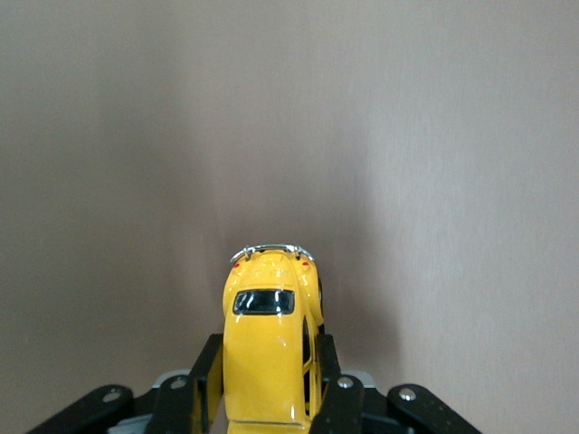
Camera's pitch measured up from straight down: 9 degrees
